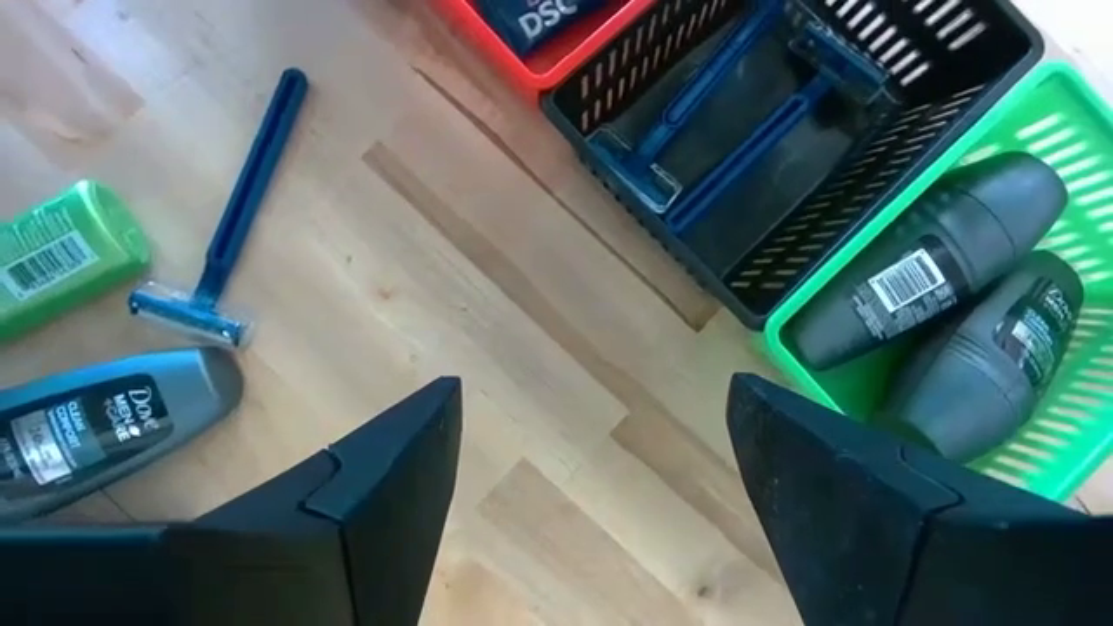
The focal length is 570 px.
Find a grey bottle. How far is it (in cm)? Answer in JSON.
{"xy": [105, 426], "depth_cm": 19.5}
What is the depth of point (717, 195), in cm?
23.4
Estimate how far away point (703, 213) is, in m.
0.234
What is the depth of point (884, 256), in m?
0.217
